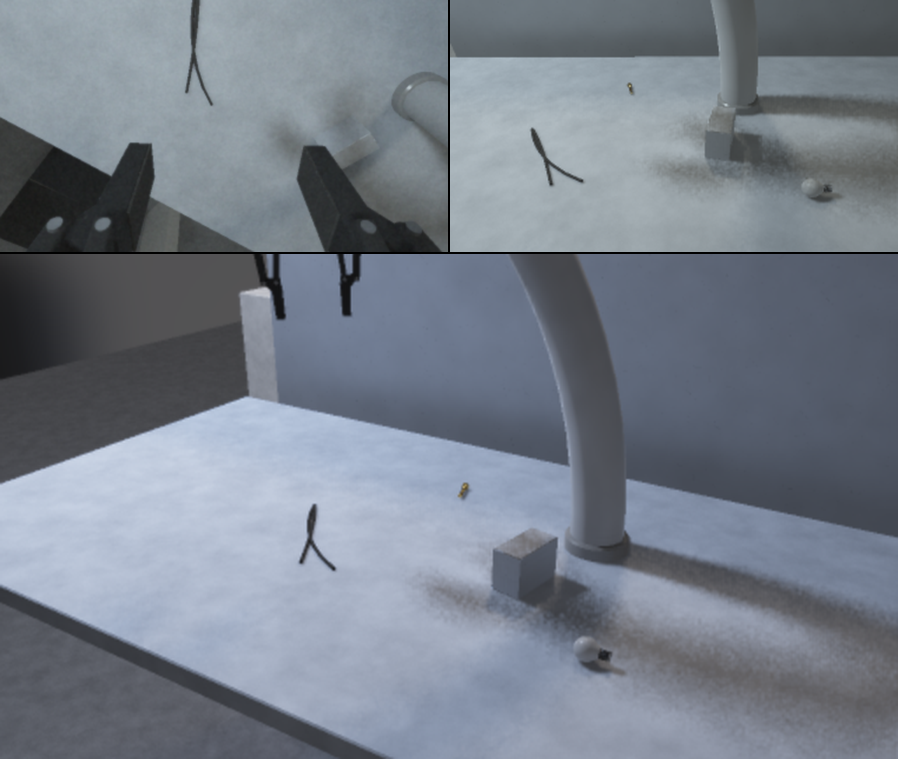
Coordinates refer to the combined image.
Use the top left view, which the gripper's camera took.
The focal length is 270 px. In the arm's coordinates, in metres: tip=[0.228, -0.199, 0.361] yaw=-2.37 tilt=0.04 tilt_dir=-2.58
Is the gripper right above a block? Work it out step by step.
Block: pixel (348, 141)
Where the gripper would land: (208, 25)
Offset right in the image ~ 0.236 m
Offset up in the image ~ -0.181 m
Image right, in the arm's axes = (cos(yaw), sin(yaw)) = (cos(-2.37), sin(-2.37)) = (-0.717, -0.697)
Image up, in the arm's axes = (-sin(yaw), cos(yaw)) = (0.697, -0.717)
Move = offset right * image right + offset up * image up = 0.236 * (-0.717, -0.697) + (-0.181) * (0.697, -0.717) = (-0.295, -0.035) m
New position = tip + move = (0.228, -0.199) + (-0.295, -0.035) = (-0.067, -0.234) m
Length of the move = sqrt((-0.295)**2 + (-0.035)**2) = 0.297 m
Lined up (within 0.02 m)? 0.297 >= 0.02, so no
